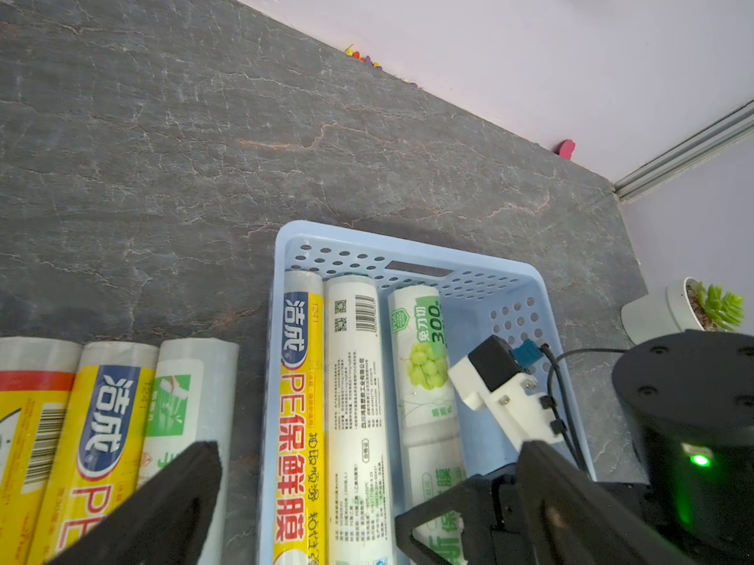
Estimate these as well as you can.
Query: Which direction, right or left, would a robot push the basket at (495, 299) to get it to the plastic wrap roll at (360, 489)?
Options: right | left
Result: left
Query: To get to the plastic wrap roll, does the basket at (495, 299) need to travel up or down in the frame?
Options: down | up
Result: down
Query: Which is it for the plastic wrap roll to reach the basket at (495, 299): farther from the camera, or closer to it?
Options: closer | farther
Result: farther
